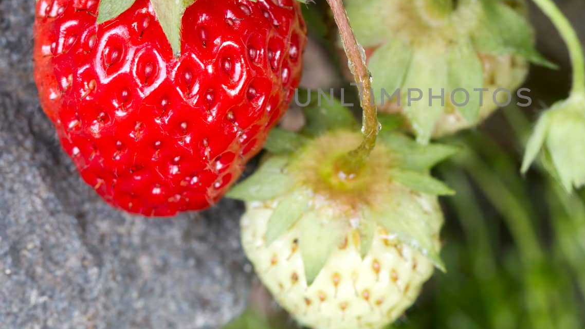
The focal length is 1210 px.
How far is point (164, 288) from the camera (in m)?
0.158
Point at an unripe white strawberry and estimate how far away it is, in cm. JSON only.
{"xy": [342, 224], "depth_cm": 14.6}
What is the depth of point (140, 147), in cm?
13.5
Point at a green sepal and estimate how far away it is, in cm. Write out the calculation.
Pixel: (424, 83)
Edges: (423, 144), (428, 46)
Apparent size = √((428 - 423)² + (144 - 46)²) = 98 px
Real size ≈ 1.2 cm
Distance from the camera = focal length × real size / apparent size = 1210 × 1.2 / 98 = 14.8 cm
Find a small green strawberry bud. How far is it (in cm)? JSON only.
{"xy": [577, 141], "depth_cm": 11.7}
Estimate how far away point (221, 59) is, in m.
0.133
